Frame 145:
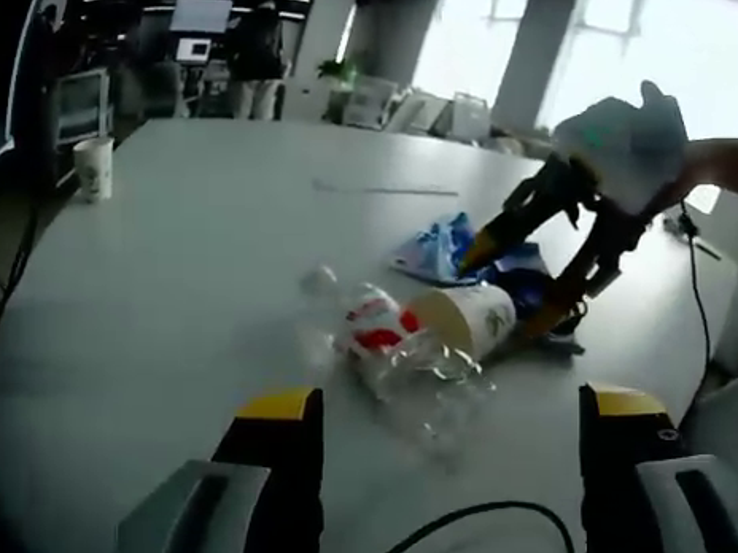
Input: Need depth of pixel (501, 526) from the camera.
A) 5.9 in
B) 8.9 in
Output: A
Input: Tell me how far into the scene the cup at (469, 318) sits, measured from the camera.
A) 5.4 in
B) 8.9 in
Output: B
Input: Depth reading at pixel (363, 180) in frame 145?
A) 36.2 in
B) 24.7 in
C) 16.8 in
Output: B
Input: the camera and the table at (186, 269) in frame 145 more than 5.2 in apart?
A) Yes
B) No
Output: A
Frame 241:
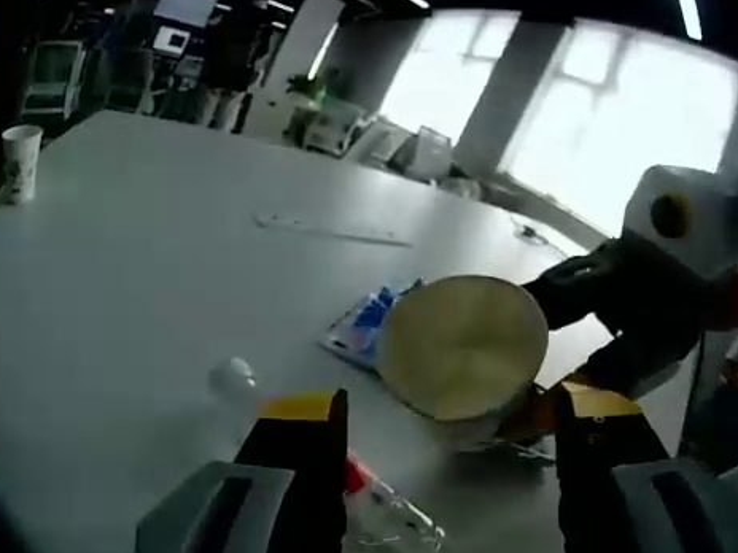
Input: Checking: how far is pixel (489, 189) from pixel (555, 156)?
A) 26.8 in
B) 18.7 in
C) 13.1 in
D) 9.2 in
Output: A
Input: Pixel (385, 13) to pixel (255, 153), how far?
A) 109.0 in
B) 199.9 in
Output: B
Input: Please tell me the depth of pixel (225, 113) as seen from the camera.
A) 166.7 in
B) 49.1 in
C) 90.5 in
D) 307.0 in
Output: C
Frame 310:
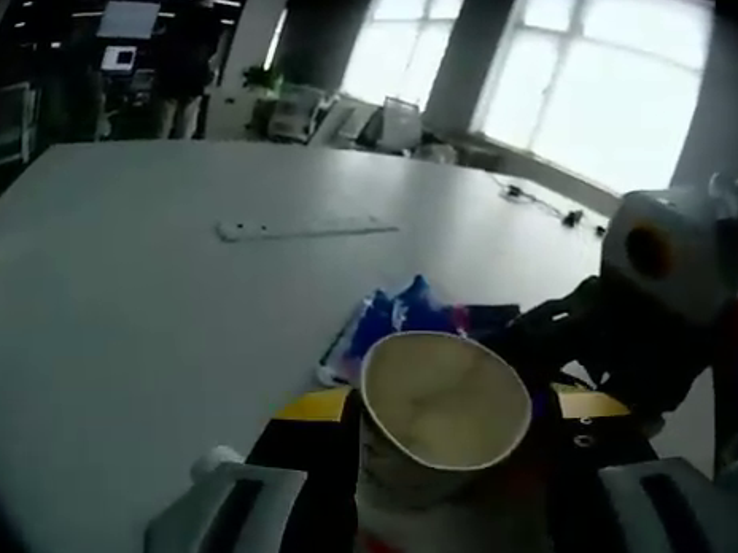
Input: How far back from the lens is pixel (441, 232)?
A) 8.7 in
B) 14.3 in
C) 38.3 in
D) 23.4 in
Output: D
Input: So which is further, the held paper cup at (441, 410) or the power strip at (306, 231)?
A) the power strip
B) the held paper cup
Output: A
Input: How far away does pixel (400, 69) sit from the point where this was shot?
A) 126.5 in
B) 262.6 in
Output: A
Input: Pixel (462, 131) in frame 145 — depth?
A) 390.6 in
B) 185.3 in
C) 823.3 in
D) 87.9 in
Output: D
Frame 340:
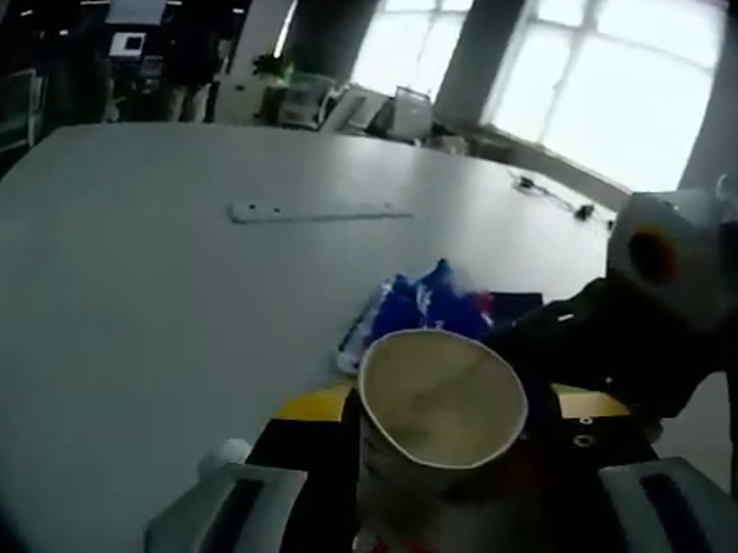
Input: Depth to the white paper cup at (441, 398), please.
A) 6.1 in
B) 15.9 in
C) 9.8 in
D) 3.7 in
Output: A
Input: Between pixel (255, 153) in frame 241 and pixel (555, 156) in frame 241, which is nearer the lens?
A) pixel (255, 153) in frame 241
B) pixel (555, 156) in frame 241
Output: A
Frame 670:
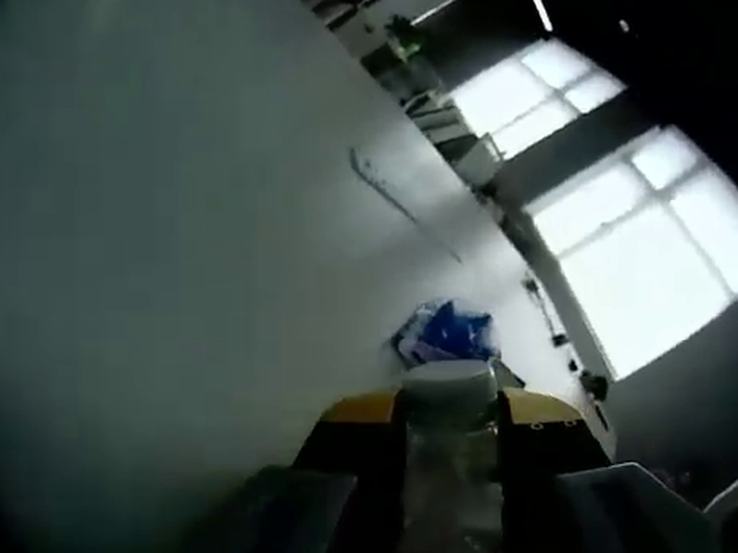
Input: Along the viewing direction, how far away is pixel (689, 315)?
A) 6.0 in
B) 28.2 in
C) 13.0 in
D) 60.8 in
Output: D
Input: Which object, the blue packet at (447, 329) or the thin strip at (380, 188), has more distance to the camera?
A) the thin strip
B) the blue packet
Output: A
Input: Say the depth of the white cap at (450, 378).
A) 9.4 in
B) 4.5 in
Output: B
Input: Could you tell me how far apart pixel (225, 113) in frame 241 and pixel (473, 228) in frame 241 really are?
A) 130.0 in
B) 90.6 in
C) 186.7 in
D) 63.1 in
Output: B
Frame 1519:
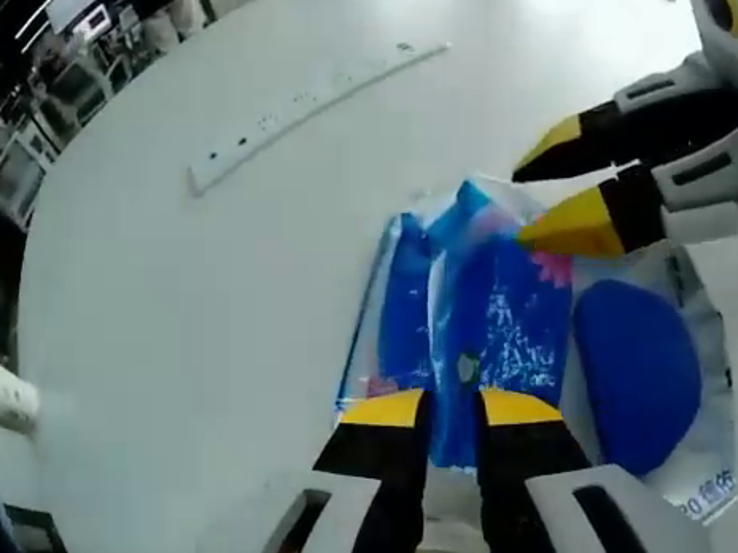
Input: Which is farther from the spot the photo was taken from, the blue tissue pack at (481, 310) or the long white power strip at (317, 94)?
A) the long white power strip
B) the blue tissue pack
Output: A
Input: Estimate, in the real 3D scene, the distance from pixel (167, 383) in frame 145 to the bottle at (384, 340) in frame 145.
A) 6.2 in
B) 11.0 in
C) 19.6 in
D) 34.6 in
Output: A
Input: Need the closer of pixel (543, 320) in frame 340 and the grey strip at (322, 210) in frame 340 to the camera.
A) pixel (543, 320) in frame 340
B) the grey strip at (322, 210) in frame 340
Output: A
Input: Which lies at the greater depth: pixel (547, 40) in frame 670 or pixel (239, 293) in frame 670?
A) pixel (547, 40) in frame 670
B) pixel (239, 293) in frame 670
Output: A
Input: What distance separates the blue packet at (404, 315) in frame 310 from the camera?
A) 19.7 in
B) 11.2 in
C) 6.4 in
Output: B
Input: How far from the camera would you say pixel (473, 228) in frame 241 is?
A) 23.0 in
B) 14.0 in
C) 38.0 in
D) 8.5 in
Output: C
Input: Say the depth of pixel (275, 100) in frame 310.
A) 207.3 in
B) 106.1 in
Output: B
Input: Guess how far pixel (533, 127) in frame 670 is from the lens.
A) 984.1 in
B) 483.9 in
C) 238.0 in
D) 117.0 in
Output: D
